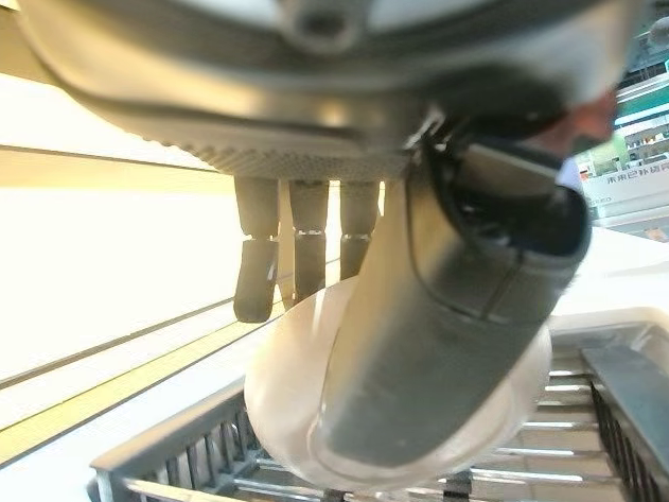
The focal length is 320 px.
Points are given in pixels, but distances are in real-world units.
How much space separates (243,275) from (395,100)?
9.4cm

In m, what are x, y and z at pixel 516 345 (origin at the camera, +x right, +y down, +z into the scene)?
(0.036, 0.019, 0.062)

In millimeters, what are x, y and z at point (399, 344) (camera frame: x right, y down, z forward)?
(14, 20, 69)

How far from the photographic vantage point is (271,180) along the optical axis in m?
0.11

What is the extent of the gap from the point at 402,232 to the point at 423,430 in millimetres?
56

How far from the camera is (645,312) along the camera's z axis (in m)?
0.26

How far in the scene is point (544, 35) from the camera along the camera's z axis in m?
0.04

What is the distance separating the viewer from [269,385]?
11.2 cm

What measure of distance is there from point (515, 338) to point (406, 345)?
2.1 centimetres

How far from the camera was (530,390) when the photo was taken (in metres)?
0.11

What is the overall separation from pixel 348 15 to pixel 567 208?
4.8cm

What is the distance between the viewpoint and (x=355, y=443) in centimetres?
9.1

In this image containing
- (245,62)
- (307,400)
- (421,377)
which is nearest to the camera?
(245,62)

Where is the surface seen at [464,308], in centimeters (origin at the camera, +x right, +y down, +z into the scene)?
(2.4, 1.1, 5.8)

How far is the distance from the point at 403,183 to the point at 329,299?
5.5cm

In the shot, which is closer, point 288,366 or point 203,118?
point 203,118

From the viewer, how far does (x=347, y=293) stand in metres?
0.10

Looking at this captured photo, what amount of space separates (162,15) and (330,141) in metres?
0.03

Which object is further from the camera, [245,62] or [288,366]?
[288,366]

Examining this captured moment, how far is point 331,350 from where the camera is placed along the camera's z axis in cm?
10.0

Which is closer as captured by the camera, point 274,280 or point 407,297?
point 407,297

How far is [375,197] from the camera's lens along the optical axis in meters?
0.12

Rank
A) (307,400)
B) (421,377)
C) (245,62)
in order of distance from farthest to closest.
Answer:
(307,400), (421,377), (245,62)
